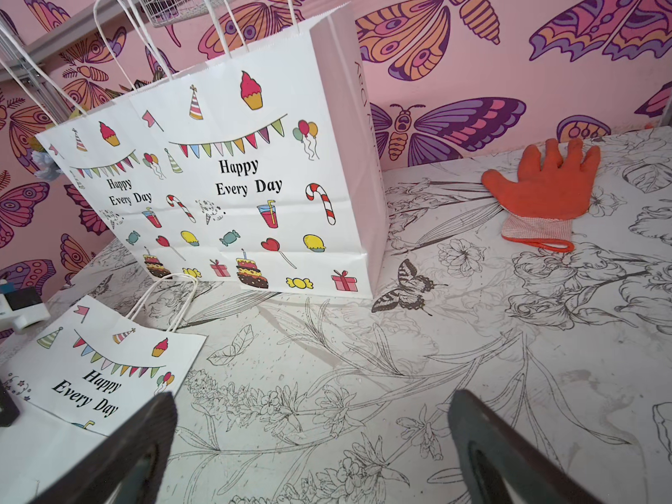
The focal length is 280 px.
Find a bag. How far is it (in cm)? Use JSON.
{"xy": [224, 166], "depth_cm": 29.6}
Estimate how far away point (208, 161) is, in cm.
29.9
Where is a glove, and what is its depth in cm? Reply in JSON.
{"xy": [546, 200], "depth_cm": 37.1}
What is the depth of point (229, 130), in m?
0.266
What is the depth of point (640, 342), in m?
0.237
